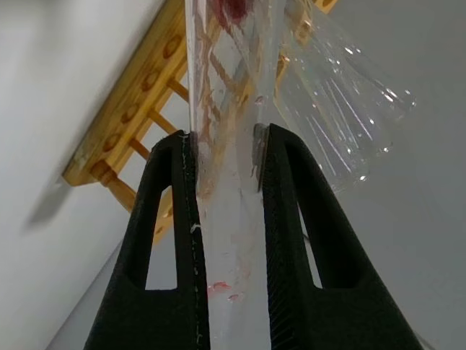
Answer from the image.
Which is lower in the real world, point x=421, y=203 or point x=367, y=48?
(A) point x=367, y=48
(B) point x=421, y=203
(A)
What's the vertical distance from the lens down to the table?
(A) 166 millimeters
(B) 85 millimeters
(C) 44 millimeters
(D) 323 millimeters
(A)
